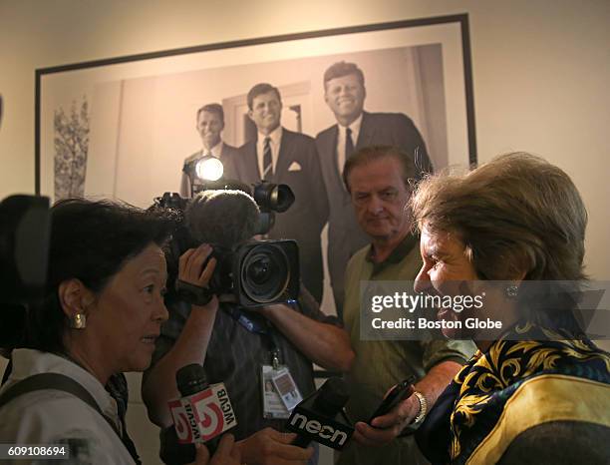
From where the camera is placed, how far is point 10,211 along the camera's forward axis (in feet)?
2.34

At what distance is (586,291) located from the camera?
1189 millimetres

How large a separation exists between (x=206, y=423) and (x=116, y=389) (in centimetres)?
19

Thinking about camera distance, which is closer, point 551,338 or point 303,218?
point 551,338

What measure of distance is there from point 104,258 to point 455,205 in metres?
0.63

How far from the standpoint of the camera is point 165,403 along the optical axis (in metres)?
1.23

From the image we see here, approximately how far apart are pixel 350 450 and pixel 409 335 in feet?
0.91

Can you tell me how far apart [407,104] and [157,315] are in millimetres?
953

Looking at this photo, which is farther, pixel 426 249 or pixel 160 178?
pixel 160 178

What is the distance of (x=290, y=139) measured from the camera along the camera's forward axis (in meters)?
1.69

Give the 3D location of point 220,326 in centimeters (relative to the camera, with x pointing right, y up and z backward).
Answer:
(-17, -19, -125)

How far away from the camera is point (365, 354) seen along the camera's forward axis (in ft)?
4.52

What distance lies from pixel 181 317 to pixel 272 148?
2.10 feet

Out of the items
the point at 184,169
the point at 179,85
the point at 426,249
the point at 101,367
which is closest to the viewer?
the point at 101,367

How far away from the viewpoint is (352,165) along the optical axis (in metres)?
1.59

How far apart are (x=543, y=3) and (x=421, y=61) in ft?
1.11

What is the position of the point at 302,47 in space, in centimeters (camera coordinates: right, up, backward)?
(-1, 54, -176)

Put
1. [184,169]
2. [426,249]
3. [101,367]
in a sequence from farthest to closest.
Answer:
1. [184,169]
2. [426,249]
3. [101,367]

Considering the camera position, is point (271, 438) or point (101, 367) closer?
point (101, 367)

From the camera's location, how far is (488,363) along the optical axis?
1.12m

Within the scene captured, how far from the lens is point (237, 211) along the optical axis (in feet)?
3.98

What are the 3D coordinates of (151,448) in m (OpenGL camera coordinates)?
(-0.30, -0.43, -1.19)

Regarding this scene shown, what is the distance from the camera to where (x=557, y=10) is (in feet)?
5.07
